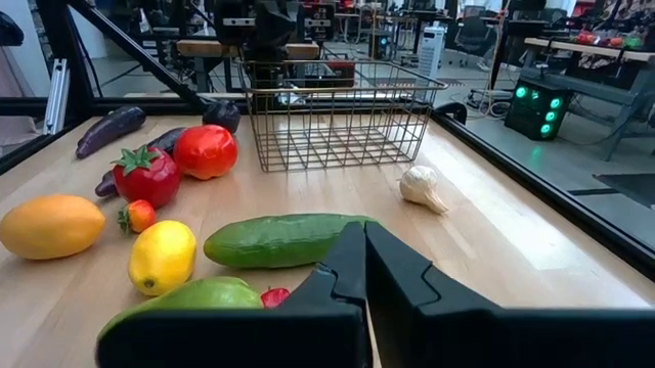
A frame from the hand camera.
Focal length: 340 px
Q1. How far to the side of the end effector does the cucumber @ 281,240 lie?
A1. Left by 0.050 m.

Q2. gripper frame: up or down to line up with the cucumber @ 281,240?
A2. Down.

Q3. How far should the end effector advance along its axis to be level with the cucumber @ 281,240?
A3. Approx. 0.161 m.

